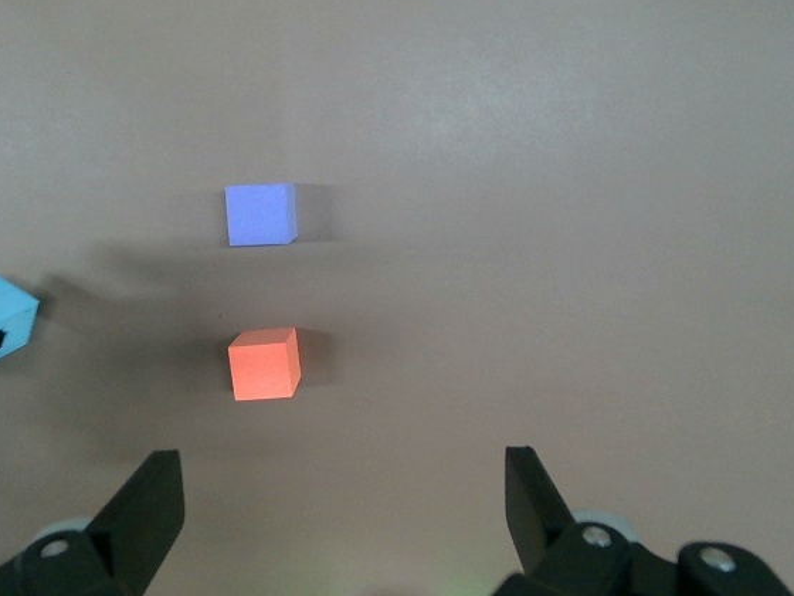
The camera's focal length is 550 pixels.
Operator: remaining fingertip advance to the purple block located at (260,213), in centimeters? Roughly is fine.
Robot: Roughly 39 centimeters
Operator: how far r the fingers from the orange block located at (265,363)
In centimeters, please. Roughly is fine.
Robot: Roughly 43 centimeters
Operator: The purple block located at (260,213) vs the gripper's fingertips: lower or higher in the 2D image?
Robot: Higher
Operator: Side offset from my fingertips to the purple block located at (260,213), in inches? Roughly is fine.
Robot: 4 inches to the left
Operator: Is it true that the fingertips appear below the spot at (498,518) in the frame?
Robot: No
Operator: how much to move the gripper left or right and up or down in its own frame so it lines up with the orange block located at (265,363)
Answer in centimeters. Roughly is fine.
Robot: 11 centimeters to the left and 10 centimeters down
